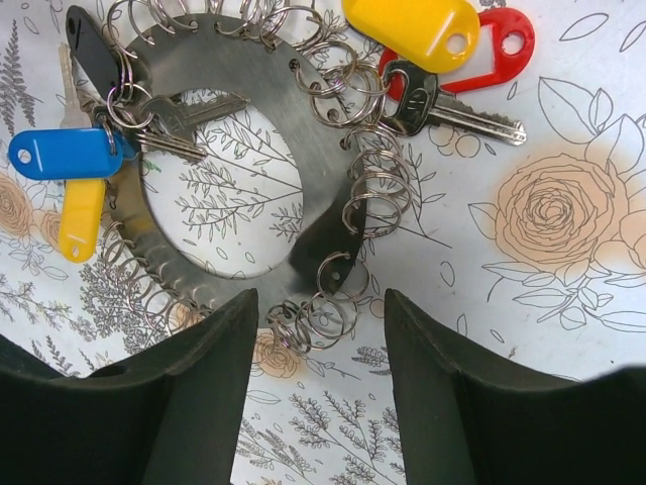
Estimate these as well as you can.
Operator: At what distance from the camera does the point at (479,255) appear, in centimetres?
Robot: 15.1 centimetres
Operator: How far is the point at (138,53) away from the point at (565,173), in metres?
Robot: 0.176 metres
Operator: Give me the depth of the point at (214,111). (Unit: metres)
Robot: 0.166 metres
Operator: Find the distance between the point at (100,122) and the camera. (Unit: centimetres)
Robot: 17.7 centimetres
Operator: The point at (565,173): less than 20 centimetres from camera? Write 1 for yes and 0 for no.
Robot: 1
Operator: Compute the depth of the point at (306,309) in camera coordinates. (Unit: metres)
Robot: 0.184 metres
